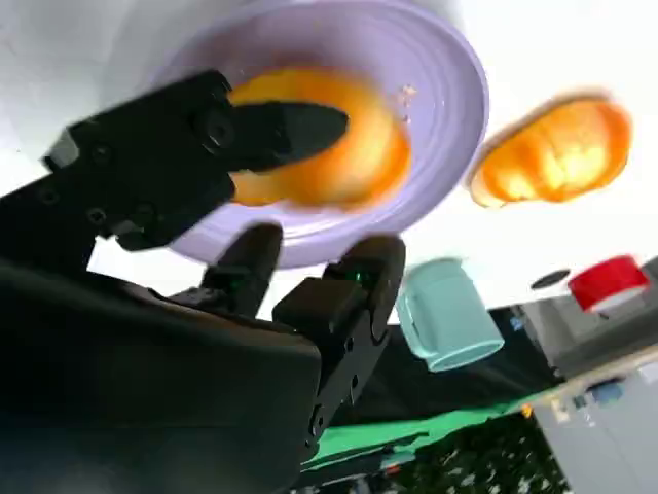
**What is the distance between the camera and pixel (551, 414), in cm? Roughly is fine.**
210 cm or so.

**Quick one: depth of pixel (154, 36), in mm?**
Roughly 153 mm from the viewpoint.

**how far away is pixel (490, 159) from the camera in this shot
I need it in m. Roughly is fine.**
0.27 m or so.

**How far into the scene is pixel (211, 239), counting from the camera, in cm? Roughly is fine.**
About 25 cm.

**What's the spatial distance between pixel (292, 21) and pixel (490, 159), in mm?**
That's roughly 172 mm.

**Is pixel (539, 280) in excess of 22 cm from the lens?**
yep

